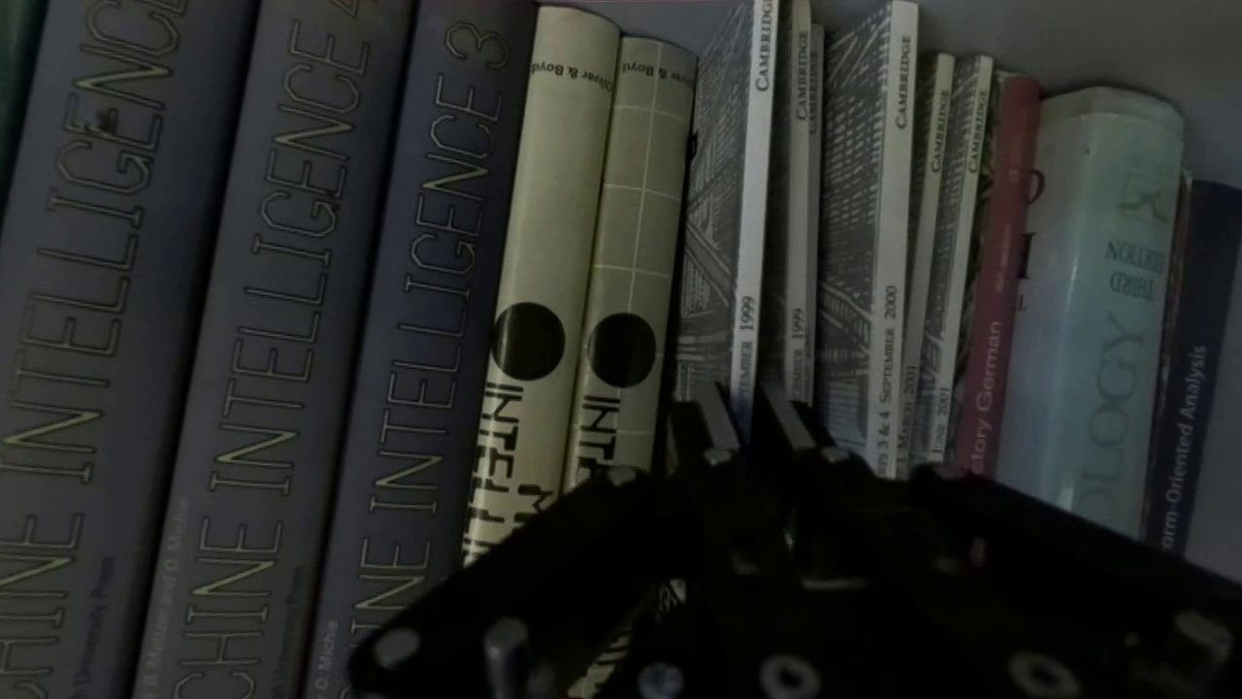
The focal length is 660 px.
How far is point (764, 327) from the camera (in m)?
0.180
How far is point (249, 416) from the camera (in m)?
0.176
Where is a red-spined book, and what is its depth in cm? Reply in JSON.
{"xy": [1011, 187], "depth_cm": 18.8}
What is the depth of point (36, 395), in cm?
15.7
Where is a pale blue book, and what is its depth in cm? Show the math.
Position in the image: (1084, 365)
Edge pixels: (1019, 300), (1161, 316)
Apparent size = √((1161 - 1019)² + (316 - 300)²) = 143 px
Physical size ≈ 4.1 cm
Distance from the camera = focal length × physical size / apparent size = 660 × 4.1 / 143 = 18.9 cm
